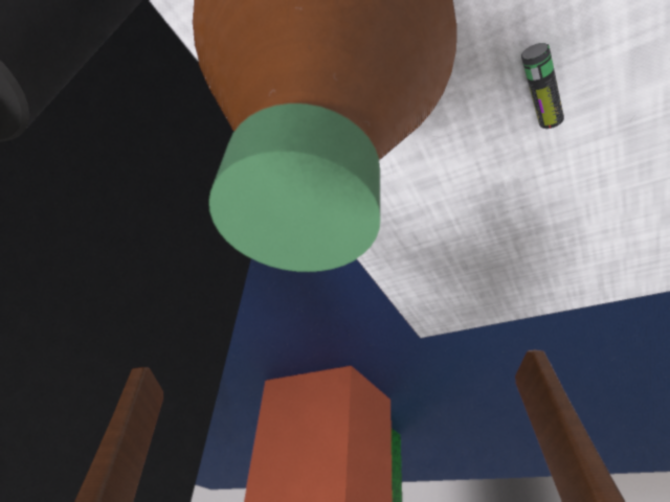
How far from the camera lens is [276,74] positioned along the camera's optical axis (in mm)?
79

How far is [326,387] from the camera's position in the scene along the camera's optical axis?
2.25 m

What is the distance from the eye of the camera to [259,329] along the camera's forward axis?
6.612 ft

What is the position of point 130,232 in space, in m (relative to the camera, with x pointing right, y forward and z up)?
(-0.276, 0.570, 0.025)

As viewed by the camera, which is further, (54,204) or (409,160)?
(54,204)

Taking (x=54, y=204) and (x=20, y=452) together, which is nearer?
(x=20, y=452)

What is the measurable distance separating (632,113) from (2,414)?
1.843 feet

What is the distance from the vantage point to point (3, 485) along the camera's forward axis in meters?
0.38

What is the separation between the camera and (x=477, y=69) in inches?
9.77

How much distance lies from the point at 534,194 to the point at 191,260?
0.51 m

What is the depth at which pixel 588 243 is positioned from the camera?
356mm

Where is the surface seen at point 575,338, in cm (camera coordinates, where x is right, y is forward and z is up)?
(106.6, 187.5, -38.8)

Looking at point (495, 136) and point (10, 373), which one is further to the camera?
point (10, 373)

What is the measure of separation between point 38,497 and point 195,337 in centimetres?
25.7

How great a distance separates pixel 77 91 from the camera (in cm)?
55.7

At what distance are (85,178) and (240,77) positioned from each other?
538 millimetres

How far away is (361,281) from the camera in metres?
1.65
